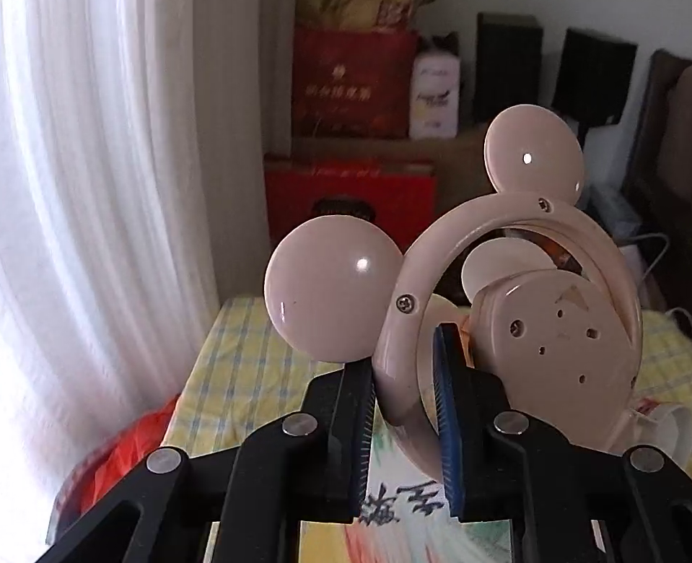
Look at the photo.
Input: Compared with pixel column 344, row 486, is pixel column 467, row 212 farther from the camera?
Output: yes
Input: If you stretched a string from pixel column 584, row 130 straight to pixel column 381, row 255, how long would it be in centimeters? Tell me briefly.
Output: ~109.4 cm
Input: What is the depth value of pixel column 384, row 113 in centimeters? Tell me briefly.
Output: Maybe 77.7 cm.
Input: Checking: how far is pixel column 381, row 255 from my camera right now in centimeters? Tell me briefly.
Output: Pixel column 381, row 255 sits about 9.8 cm away.
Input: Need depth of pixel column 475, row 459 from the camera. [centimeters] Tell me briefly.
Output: About 7.4 cm.
